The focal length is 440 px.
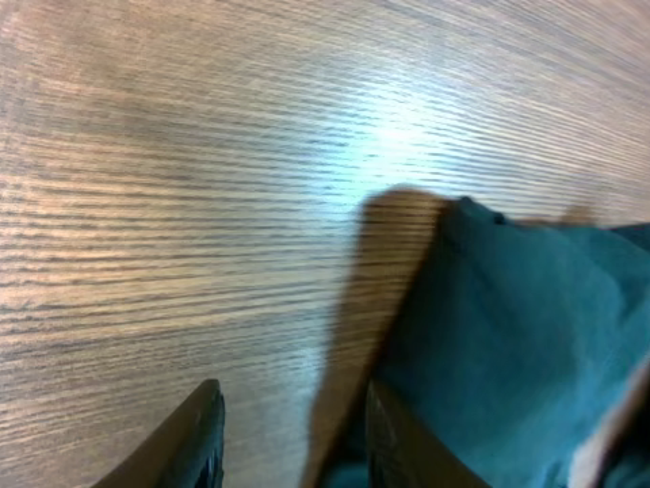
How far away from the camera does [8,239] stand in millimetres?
95

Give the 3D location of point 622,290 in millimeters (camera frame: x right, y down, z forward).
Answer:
(136, 22, 209)

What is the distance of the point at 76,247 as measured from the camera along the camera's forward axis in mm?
103

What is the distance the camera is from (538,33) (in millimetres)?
185

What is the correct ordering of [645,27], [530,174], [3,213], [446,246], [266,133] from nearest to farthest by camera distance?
[3,213]
[266,133]
[446,246]
[530,174]
[645,27]

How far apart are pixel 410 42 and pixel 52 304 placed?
0.133m

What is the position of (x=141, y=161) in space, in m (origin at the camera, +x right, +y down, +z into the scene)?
(-0.046, -0.021, 0.107)

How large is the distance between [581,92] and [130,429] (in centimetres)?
23.6

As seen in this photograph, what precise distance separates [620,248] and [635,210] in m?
0.089

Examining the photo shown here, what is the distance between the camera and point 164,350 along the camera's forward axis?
0.123 meters

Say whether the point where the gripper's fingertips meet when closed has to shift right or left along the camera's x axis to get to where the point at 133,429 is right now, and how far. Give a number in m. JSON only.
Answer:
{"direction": "left", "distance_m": 0.049}

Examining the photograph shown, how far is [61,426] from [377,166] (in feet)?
0.401

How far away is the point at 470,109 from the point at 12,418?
0.583 ft

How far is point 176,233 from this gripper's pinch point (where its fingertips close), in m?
0.054

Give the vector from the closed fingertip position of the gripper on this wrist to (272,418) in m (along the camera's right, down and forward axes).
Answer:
(-0.012, 0.027, 0.058)

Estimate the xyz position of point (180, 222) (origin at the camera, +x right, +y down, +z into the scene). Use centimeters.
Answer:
(-3.9, -0.6, 11.7)

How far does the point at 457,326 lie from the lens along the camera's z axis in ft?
0.545

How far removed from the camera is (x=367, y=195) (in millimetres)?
153

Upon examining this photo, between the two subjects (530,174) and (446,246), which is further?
(530,174)

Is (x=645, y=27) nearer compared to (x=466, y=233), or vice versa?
(x=466, y=233)

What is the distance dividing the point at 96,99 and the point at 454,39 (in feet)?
0.400

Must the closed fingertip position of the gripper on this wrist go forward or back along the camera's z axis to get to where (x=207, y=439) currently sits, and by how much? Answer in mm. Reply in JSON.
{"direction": "back", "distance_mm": 19}

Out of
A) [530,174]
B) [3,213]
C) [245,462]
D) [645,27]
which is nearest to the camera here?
[3,213]

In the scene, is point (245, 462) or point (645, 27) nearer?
point (245, 462)

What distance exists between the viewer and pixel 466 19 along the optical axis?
0.524 feet

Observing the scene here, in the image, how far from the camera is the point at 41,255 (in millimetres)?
99

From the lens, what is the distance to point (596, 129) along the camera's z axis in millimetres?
230
